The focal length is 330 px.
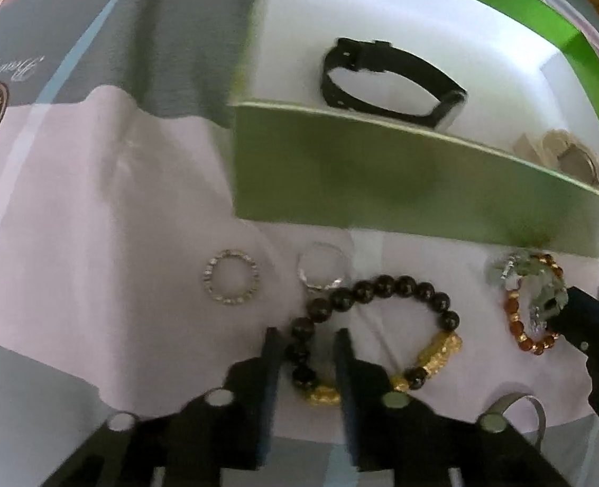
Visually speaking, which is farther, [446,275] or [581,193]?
[446,275]

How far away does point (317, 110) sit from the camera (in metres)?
0.068

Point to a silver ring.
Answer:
(319,269)

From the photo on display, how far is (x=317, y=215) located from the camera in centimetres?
12.5

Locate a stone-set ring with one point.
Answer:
(232,277)

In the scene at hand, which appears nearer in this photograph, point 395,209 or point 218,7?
point 395,209

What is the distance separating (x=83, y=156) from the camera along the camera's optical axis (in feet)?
0.399

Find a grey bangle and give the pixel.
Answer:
[517, 412]

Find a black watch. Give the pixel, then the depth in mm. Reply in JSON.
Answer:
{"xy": [390, 84], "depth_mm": 169}

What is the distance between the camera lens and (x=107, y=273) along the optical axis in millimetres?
113

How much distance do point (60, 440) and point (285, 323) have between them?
113mm

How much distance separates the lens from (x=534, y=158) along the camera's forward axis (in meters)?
0.159

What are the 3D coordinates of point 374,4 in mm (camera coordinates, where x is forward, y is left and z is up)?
(196, -56, 184)

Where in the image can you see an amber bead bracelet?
(528, 306)

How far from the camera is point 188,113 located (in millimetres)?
141

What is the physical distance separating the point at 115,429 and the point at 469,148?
11.7 centimetres

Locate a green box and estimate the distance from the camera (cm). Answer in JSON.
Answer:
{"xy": [412, 184], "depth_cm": 9.7}

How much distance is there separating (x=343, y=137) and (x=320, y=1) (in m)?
0.184

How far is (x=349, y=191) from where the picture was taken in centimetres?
10.4

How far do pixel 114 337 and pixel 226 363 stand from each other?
0.149 feet

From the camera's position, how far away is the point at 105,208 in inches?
4.61

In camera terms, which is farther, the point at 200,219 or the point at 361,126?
the point at 200,219

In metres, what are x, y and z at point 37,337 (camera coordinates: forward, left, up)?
(0.101, 0.112, -0.038)
